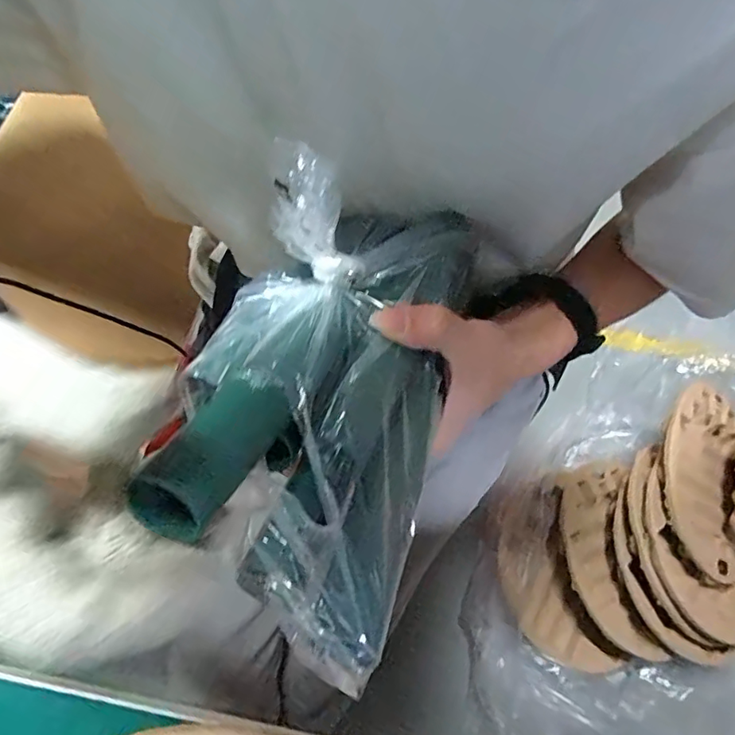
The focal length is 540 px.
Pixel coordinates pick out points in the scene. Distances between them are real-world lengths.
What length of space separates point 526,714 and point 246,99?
904 millimetres

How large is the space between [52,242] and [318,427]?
32.0 centimetres

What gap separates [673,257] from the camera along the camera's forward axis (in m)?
0.32

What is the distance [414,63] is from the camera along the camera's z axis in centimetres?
23.4

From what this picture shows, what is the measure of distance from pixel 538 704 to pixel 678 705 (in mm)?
290

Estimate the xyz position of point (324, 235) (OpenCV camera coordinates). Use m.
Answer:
(-0.021, -0.064, 0.262)

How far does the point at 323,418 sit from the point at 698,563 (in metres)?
0.89

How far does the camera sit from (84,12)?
0.798 feet

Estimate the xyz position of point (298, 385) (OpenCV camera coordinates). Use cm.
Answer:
(-2.8, 0.7, 22.0)

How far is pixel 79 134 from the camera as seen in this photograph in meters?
0.42

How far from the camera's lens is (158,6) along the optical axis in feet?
0.76

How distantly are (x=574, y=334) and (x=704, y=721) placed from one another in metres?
0.90

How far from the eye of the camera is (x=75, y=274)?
426mm

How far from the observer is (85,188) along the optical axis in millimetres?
431

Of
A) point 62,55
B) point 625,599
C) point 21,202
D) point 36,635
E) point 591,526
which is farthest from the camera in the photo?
point 591,526

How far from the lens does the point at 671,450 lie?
2.645 feet

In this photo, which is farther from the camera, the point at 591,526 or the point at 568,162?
the point at 591,526

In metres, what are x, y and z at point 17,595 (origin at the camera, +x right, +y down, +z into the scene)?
(-0.091, 0.059, 0.140)

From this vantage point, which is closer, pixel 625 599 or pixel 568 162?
pixel 568 162

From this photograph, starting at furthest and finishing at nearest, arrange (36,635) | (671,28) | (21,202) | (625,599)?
1. (625,599)
2. (21,202)
3. (671,28)
4. (36,635)

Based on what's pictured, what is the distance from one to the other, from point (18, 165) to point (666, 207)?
0.44 metres

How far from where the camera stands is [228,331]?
0.26m

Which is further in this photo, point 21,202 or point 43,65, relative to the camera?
point 21,202
